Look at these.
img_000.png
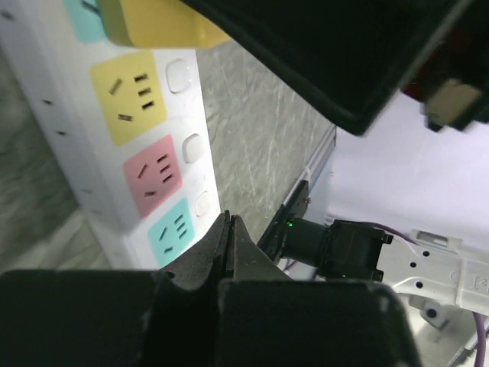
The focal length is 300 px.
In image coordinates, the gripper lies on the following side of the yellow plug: right.
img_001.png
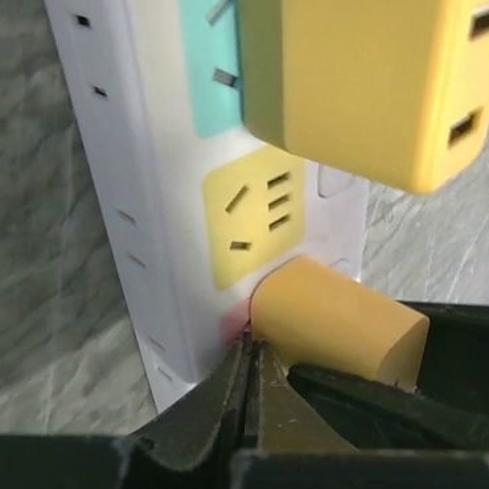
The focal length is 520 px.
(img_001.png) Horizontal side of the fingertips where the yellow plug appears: right
